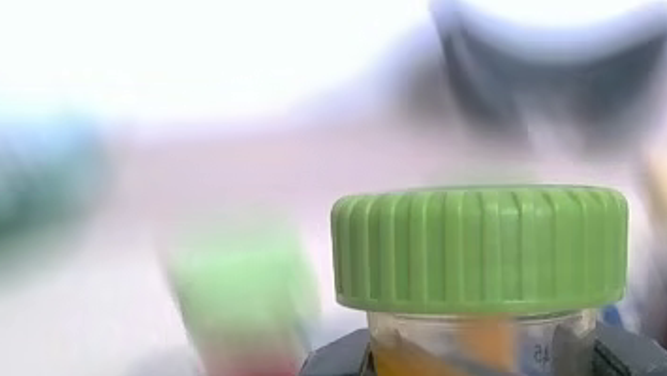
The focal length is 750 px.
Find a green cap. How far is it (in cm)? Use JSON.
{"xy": [496, 249], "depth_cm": 7.0}
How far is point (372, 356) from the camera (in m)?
0.09
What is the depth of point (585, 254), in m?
0.07
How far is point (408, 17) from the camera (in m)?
0.59
